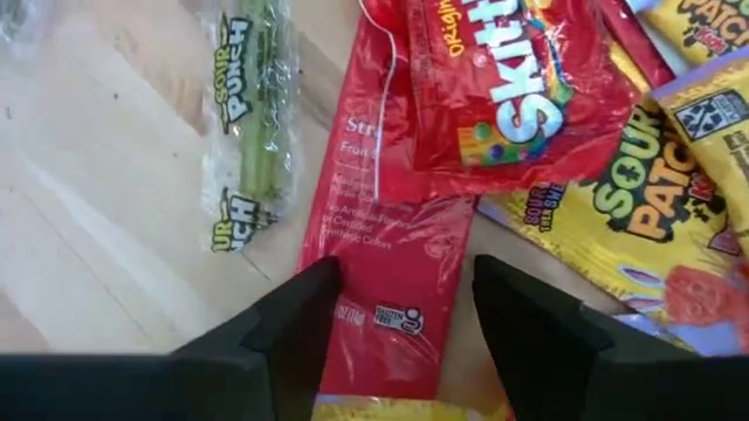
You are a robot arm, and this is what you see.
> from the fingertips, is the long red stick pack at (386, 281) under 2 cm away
yep
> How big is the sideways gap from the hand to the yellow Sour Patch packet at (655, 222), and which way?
right by 58 mm
